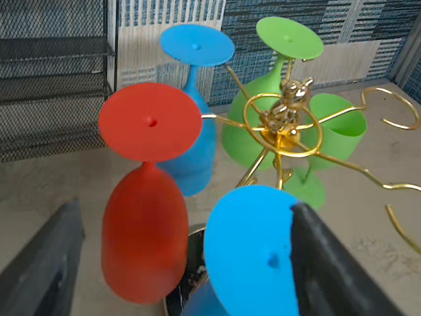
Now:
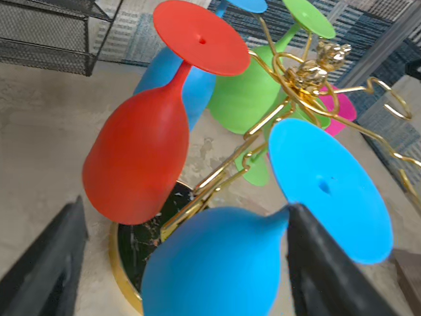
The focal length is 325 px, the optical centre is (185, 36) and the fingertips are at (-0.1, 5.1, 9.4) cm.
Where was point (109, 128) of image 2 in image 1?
[107, 220]
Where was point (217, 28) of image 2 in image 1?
[169, 101]
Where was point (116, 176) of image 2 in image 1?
[128, 264]
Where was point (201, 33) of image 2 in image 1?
[152, 114]
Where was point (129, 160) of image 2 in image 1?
[132, 246]
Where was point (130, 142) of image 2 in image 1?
[127, 229]
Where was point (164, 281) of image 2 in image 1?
out of view
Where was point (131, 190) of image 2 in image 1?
[140, 273]
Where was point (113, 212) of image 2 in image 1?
[138, 296]
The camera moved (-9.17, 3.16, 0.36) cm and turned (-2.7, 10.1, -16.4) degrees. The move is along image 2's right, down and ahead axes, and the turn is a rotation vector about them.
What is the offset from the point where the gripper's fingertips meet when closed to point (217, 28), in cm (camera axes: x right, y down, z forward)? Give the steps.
Same point in image 1: (169, 101)
Lens distortion: small
With the camera's turn undone = (169, 101) rotated by (2.7, -10.1, 16.4) degrees = (95, 71)
Shift in x = 95 - 217 = -122 px
Pixels from centre = 95 - 185 = -90 px
Depth = (focal length * move right - pixels from centre * move ahead) / shift = (325 * (-9.17) - (-90) * 0.36) / (-122) = (-2980.25 - (-32.4)) / (-122) = -2947.85 / (-122) = 24.2 cm
Right of the camera = (x - centre x) * depth / focal length = (217 - 185) * 24.2 / 325 = 2.4 cm
Down from the camera = (y - centre y) * depth / focal length = (28 - 36) * 24.2 / 325 = -0.6 cm
Offset = (right, down, depth) - fingertips = (2.4, -0.6, 24.2) - (-0.1, 5.1, 9.4) = (2.5, -5.7, 14.8) cm
Would the fingertips close on that exact spot? no
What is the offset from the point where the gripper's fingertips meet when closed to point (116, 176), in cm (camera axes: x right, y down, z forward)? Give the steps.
Same point in image 1: (128, 264)
Lens distortion: small
With the camera's turn undone = (128, 264) rotated by (2.7, -10.1, 16.4) degrees = (6, 222)
Shift in x = 6 - 116 = -110 px
Pixels from centre = 6 - 185 = -179 px
Depth = (focal length * move right - pixels from centre * move ahead) / shift = (325 * (-9.17) - (-179) * 0.36) / (-110) = (-2980.25 - (-64.44)) / (-110) = -2915.81 / (-110) = 26.5 cm
Right of the camera: about -5.6 cm
Down from the camera: about 10.7 cm
Offset = (right, down, depth) - fingertips = (-5.6, 10.7, 26.5) - (-0.1, 5.1, 9.4) = (-5.5, 5.6, 17.1) cm
Would the fingertips close on that exact spot? no
